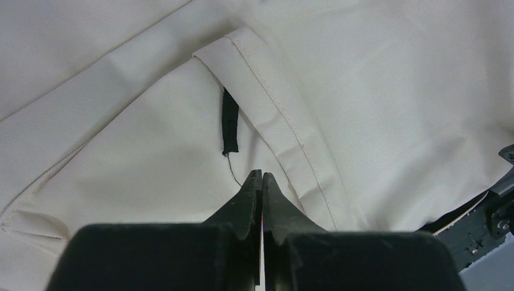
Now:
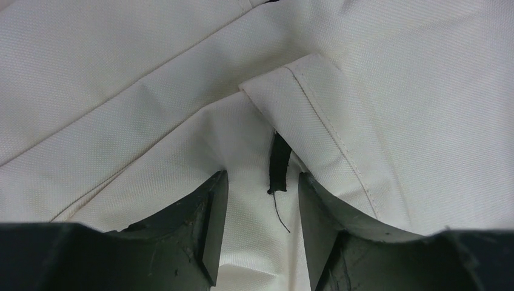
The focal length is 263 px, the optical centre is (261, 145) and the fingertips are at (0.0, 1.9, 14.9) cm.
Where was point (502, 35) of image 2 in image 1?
[378, 21]
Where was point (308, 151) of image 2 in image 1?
[252, 109]
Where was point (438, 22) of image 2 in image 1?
[333, 10]
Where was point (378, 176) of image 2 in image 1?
[309, 131]
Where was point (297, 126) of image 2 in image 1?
[243, 86]
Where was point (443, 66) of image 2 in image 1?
[343, 44]
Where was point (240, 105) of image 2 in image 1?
[194, 70]
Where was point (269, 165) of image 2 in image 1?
[221, 127]
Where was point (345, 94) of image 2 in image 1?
[274, 62]
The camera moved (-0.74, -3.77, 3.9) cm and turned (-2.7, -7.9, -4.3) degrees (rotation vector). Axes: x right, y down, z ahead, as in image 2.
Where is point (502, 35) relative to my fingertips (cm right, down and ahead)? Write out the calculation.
Same point in image 1: (378, 21)
Lens distortion: small
Without the rotation = (378, 21) rotated by (2.7, 7.9, 4.3) degrees = (439, 6)
Disparity in x = 439 - 502 = -63 px
Pixels from centre = 439 - 261 = 178 px
Depth = (focal length * move right - pixels from centre * move ahead) / disparity = (263 * (-0.74) - 178 * 3.9) / (-63) = (-194.62 - 694.2) / (-63) = -888.82 / (-63) = 14.1 cm
Right of the camera ~ 13.1 cm
Down from the camera ~ -6.0 cm
Offset = (right, down, depth) - fingertips = (13.1, -6.0, 14.1) - (0.0, 1.9, 14.9) = (13.1, -7.9, -0.8) cm
Between the fingers? no
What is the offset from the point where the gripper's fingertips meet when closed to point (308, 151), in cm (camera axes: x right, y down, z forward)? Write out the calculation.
Same point in image 1: (252, 109)
Lens distortion: small
Without the rotation = (252, 109) rotated by (2.7, 7.9, 4.3) degrees = (292, 97)
Disparity in y = 97 - 151 = -54 px
Pixels from centre = 97 - 145 = -48 px
Depth = (focal length * move down - pixels from centre * move ahead) / disparity = (263 * (-3.77) - (-48) * 3.9) / (-54) = (-991.51 - (-187.2)) / (-54) = -804.31 / (-54) = 14.9 cm
Right of the camera = (x - centre x) * depth / focal length = (308 - 261) * 14.9 / 263 = 2.7 cm
Down from the camera = (y - centre y) * depth / focal length = (151 - 145) * 14.9 / 263 = 0.3 cm
Offset = (right, down, depth) - fingertips = (2.7, 0.3, 14.9) - (0.0, 1.9, 14.9) = (2.7, -1.6, 0.0) cm
Between the fingers? maybe
